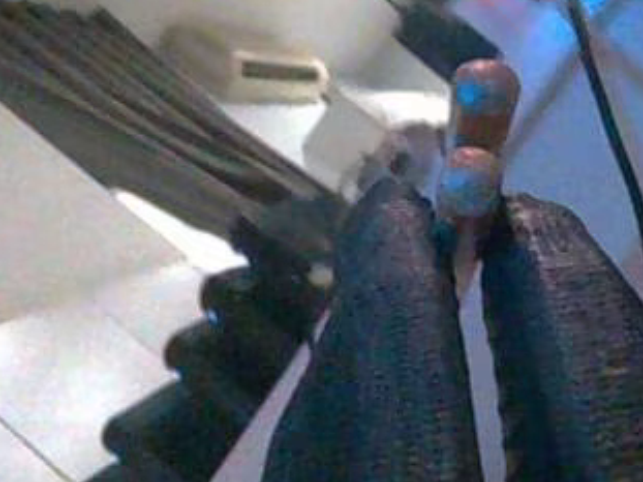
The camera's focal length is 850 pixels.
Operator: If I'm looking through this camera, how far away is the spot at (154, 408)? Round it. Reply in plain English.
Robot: 81 cm, roughly.
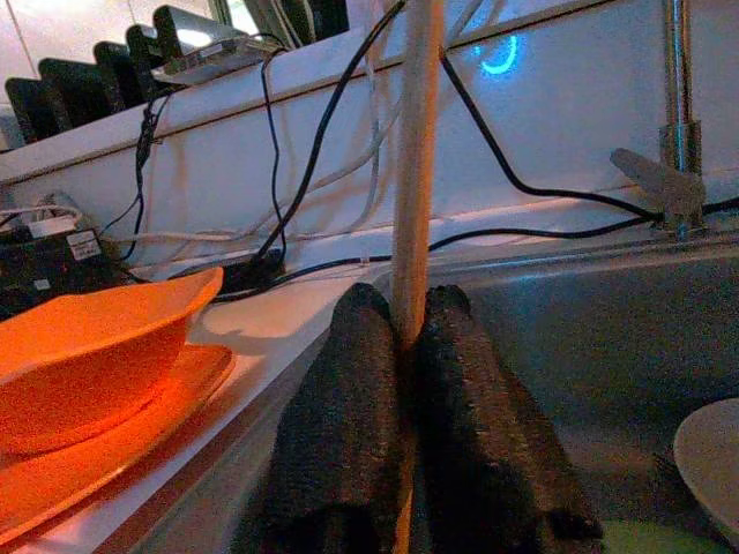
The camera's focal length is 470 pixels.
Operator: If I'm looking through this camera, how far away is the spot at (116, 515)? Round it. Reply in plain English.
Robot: 20 cm, roughly.
